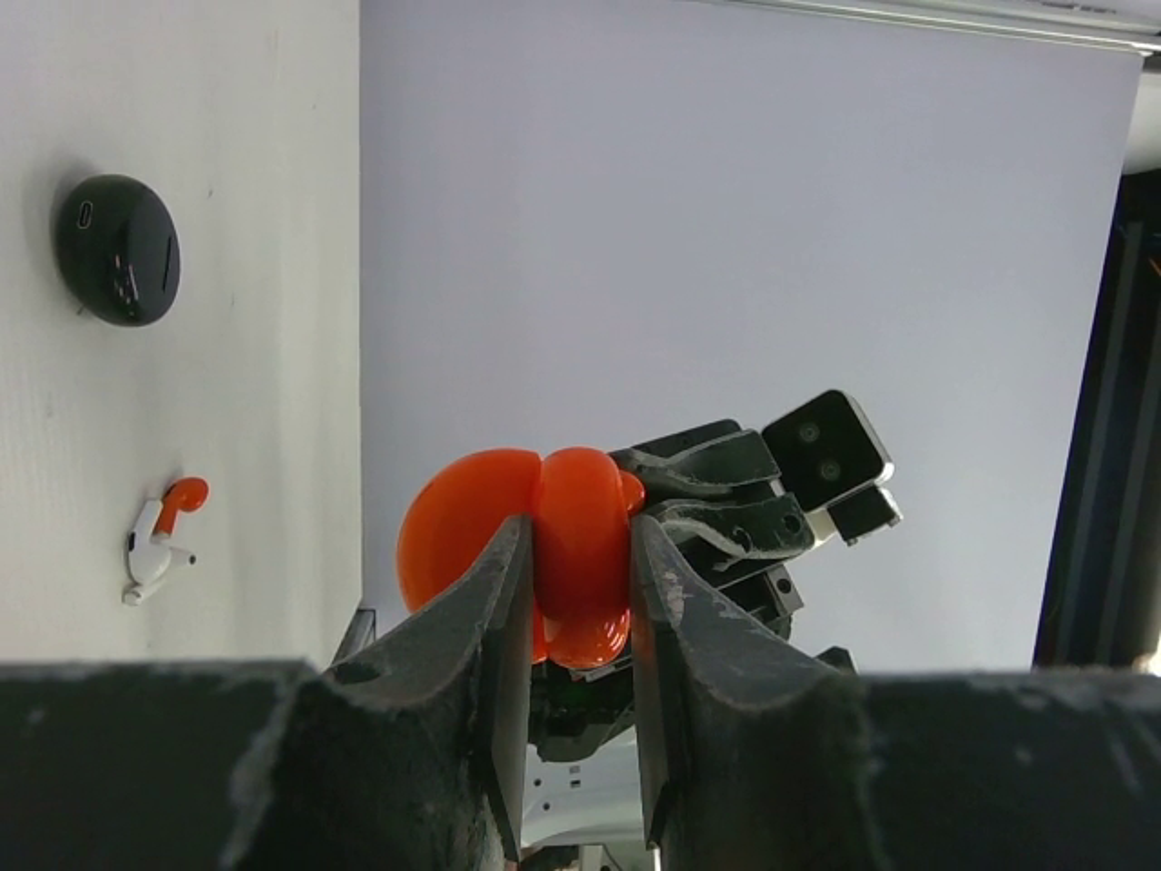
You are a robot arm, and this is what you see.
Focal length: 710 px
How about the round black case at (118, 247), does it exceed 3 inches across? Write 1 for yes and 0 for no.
0
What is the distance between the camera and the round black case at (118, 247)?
8.6 inches
